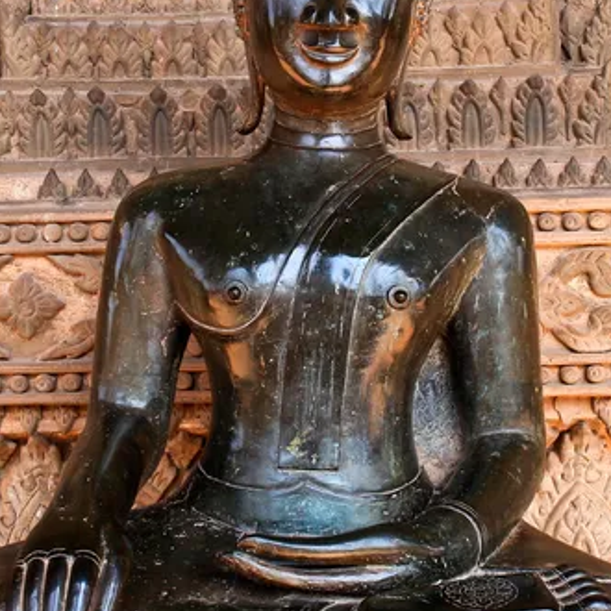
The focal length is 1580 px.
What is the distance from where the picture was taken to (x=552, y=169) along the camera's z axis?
3635 millimetres

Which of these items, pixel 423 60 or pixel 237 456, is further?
pixel 423 60

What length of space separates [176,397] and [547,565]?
97cm

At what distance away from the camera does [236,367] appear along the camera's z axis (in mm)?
2934

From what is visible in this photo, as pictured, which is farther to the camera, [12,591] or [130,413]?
[130,413]

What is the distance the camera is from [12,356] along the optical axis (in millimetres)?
3439

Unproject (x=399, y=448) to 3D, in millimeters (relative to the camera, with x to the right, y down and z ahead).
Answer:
(172, 264, 2938)

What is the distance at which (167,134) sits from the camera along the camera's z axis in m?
3.85

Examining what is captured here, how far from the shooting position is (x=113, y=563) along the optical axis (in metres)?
2.57

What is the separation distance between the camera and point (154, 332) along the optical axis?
299cm

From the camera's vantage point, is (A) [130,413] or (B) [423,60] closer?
(A) [130,413]

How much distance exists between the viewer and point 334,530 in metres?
2.81

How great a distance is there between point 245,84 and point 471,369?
1205 millimetres

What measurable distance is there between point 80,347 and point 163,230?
1.77ft

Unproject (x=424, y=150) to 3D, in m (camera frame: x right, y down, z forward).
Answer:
(0.29, -0.37, 3.80)

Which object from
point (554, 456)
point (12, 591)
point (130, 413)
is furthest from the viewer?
point (554, 456)

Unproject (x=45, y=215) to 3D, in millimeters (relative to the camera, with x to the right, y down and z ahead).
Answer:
(-557, -192, 3388)

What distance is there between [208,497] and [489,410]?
545 millimetres

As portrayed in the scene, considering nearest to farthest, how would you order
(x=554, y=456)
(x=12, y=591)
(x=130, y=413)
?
(x=12, y=591)
(x=130, y=413)
(x=554, y=456)

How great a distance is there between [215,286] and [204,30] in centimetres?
128

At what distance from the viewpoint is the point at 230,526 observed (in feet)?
9.41

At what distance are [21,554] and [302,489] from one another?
54cm

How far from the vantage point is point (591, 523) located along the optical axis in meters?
3.50
